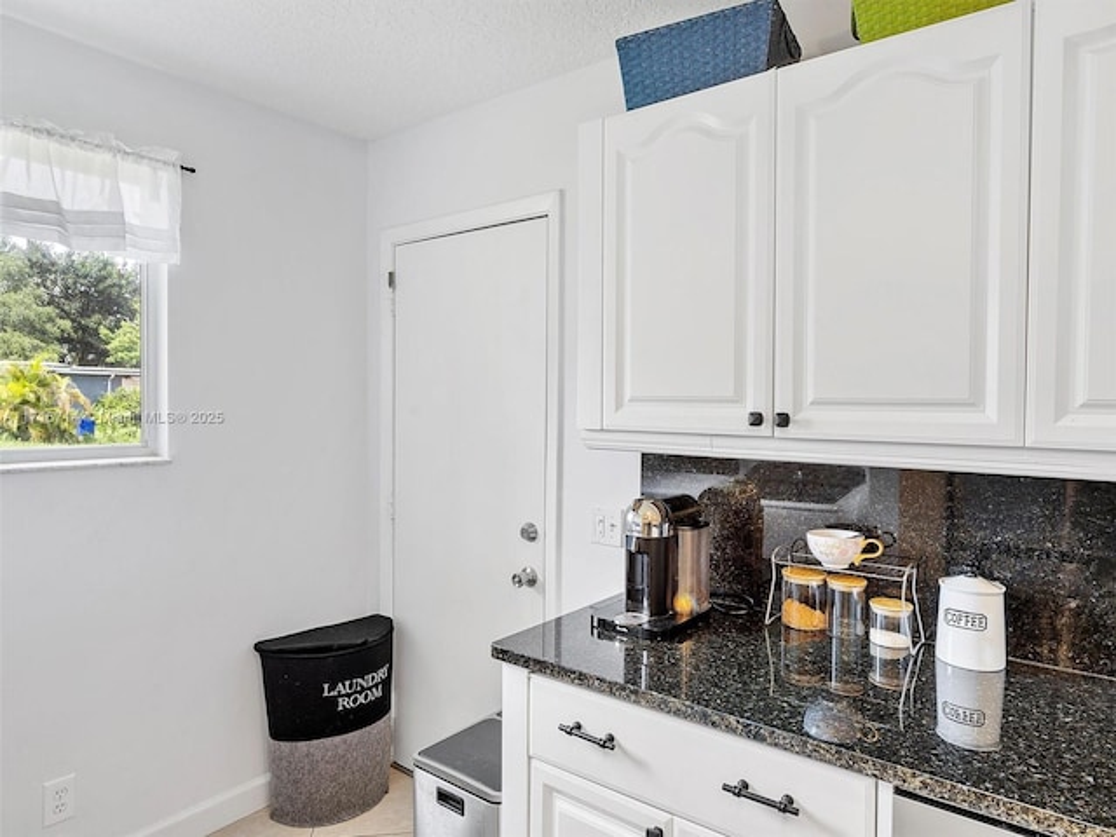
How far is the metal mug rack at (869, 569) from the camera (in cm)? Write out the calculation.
Opposite edges: (768, 587), (921, 610)
Actual span ≈ 35.9 cm
Span in the image = √((921 − 768)² + (610 − 587)²) = 155 px
Focal length ≈ 710 px
Distance from the camera = focal length × actual span / span in the image = 710 × 35.9 / 155 = 164.4 cm
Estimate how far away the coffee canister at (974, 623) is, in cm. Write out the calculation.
Opposite edges: (969, 574), (969, 671)
Actual span ≈ 19.4 cm
Span in the image = 671 − 574 = 97 px
Distance from the camera = focal length × actual span / span in the image = 710 × 19.4 / 97 = 142.0 cm
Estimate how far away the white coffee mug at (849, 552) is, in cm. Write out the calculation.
Opposite edges: (808, 549), (884, 549)
Actual span ≈ 17.1 cm
Span in the image = 884 − 808 = 76 px
Distance from the camera = focal length × actual span / span in the image = 710 × 17.1 / 76 = 159.8 cm
